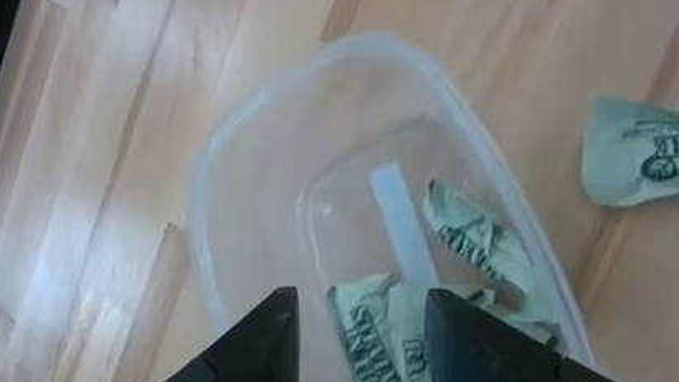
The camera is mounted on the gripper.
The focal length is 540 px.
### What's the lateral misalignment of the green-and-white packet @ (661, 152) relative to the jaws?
8 cm to the right.

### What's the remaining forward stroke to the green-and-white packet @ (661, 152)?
~4 cm.

